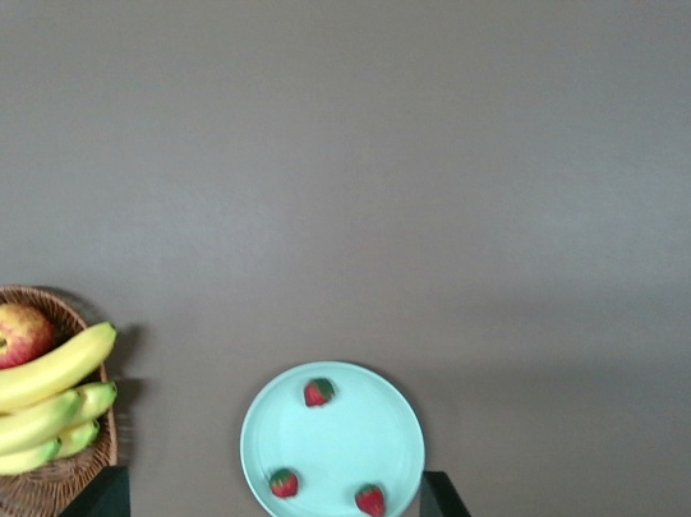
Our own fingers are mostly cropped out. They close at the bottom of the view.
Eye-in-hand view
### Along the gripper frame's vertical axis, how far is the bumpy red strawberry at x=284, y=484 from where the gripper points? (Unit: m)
down: 0.162

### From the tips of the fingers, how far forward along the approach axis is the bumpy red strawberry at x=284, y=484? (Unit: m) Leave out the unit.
0.370

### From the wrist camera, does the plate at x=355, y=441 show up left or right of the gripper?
right

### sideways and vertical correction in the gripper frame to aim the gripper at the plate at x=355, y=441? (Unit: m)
right: 0.064, down: 0.115

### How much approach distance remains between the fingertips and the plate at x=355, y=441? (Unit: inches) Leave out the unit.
14.9

